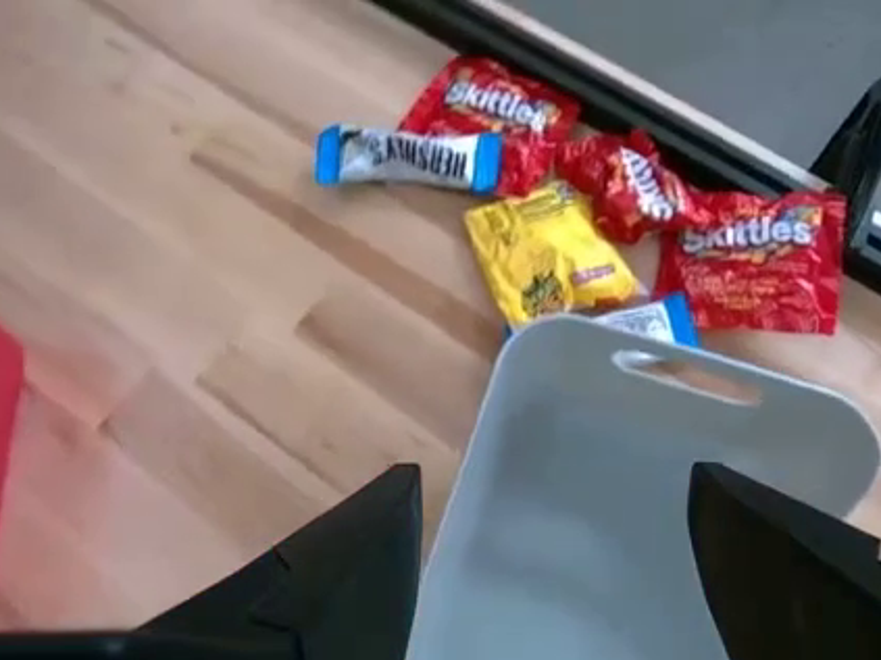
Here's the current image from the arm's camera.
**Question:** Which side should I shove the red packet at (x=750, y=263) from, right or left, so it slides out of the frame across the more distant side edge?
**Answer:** right

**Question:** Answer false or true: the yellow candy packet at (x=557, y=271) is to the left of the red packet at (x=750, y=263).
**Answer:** true

